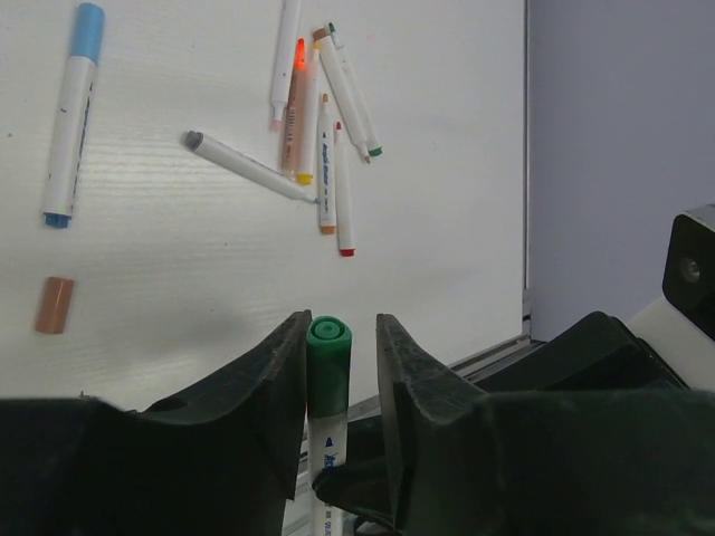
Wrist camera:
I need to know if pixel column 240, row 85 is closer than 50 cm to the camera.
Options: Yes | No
Yes
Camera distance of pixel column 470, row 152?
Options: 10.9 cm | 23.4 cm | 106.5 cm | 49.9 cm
49.9 cm
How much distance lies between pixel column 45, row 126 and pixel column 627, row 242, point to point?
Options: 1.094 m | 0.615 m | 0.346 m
0.615 m
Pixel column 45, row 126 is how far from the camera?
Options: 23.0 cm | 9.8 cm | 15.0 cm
23.0 cm
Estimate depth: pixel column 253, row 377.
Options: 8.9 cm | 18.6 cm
8.9 cm
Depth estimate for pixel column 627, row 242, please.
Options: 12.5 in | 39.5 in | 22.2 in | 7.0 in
22.2 in
